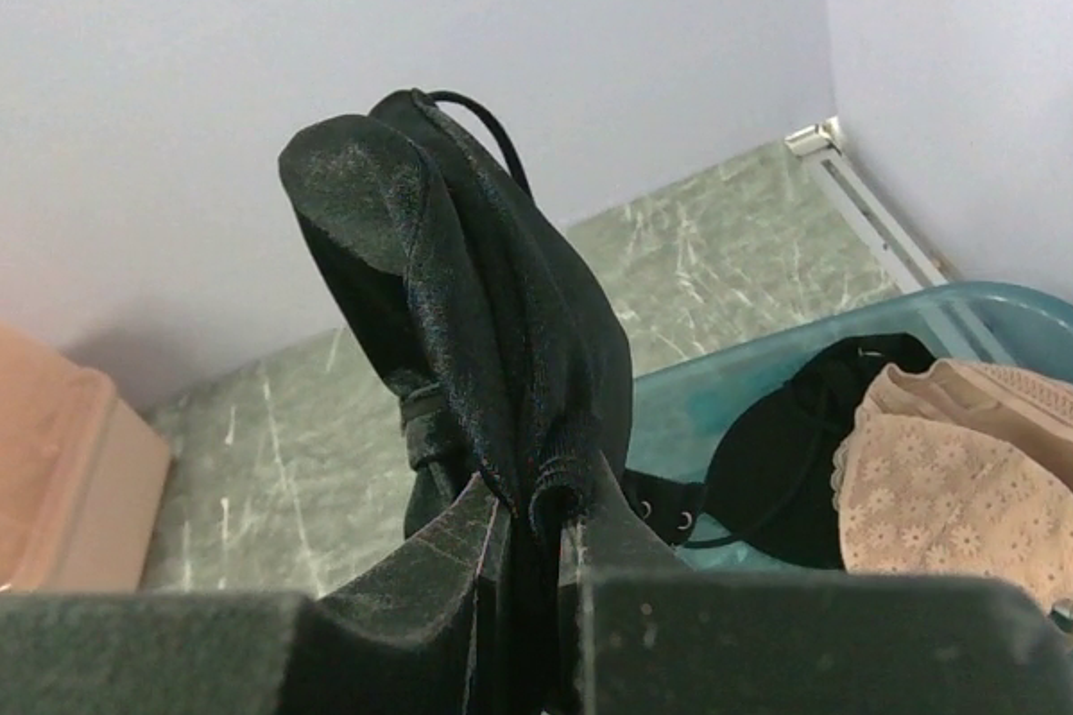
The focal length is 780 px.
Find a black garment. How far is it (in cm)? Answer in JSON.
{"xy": [772, 459], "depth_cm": 49.3}
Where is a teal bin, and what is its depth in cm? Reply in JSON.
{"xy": [1004, 325], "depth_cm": 47.5}
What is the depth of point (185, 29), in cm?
56.2
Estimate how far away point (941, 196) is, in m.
0.597
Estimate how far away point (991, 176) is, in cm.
51.2
